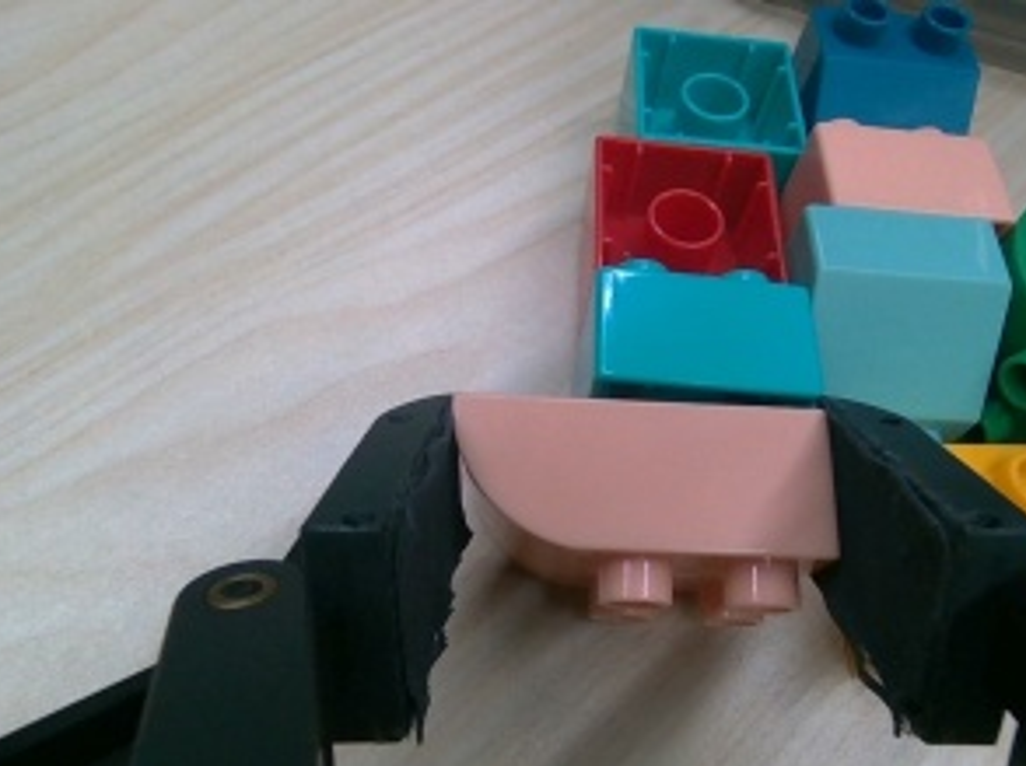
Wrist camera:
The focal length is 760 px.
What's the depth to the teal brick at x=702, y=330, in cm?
9.5 centimeters.

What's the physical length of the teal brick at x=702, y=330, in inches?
Estimated 1.1 inches.

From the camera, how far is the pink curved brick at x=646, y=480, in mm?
That's 85 millimeters.

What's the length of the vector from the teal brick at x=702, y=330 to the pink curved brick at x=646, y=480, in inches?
About 0.9 inches apart.

